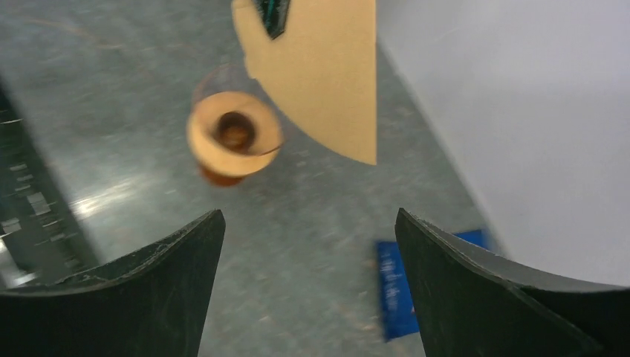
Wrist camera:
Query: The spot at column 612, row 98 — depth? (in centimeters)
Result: About 48.6 centimeters from the camera.
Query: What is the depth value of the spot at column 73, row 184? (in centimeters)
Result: About 46.7 centimeters.
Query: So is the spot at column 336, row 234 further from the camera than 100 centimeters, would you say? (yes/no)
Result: no
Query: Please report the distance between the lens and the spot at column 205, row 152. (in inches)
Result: That's 16.1 inches.
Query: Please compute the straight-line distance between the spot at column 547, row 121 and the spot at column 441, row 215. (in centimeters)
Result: Straight line: 26.6 centimeters.
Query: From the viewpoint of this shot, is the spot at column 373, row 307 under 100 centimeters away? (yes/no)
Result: yes
